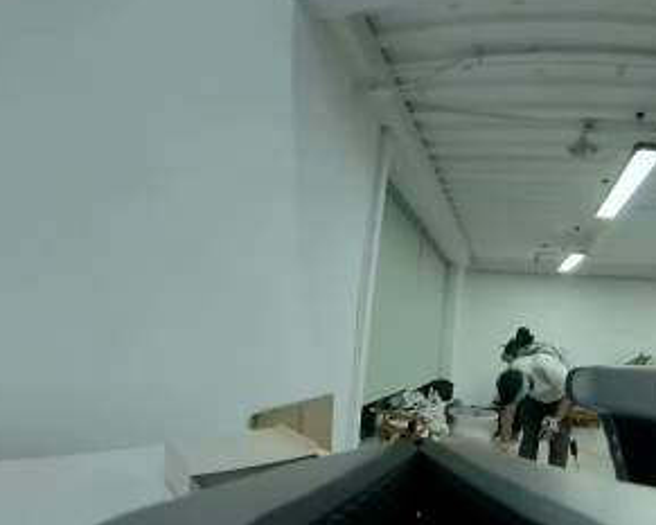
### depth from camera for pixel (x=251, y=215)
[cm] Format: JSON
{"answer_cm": 120.3}

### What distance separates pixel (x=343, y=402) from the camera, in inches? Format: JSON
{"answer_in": 72.0}

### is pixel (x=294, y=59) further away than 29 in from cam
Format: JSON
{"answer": true}

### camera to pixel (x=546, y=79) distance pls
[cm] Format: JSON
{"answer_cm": 161.5}

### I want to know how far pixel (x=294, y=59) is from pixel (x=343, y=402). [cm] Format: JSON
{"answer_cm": 171.4}

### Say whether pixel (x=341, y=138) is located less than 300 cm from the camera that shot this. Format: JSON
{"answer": true}

